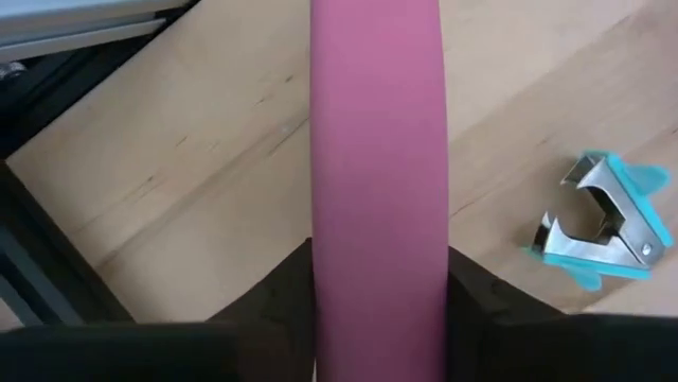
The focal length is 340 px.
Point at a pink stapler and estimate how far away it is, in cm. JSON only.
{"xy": [373, 180], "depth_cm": 7.8}
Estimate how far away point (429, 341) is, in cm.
7.7
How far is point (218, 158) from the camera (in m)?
0.151
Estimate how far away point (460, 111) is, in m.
0.148
